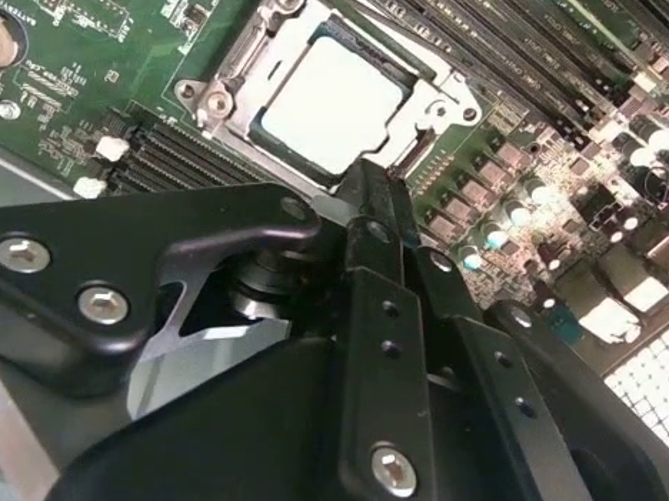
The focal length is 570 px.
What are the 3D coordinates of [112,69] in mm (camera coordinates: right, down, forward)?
(-84, -69, 210)

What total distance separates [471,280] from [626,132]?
94 mm

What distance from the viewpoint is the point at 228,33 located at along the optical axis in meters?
0.204

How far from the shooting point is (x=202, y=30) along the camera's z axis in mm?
203

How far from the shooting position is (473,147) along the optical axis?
0.232m

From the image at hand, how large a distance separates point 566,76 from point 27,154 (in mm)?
218

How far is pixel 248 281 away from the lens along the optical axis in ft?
0.357

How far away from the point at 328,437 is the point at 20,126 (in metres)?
0.210

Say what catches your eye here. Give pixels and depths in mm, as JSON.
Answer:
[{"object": "cpu", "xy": [335, 103], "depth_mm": 211}]

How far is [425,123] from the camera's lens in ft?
0.731

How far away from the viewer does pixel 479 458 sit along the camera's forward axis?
8.0 cm

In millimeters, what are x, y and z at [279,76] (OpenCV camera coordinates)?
(-20, -65, 207)

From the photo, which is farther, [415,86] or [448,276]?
[415,86]

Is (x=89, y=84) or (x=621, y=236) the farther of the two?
(x=621, y=236)

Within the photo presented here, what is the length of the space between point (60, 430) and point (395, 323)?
4.9 centimetres

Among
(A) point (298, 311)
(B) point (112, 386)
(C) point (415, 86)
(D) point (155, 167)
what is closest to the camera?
(B) point (112, 386)

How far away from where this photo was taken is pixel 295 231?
0.106 m

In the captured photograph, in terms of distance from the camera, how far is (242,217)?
0.331 feet
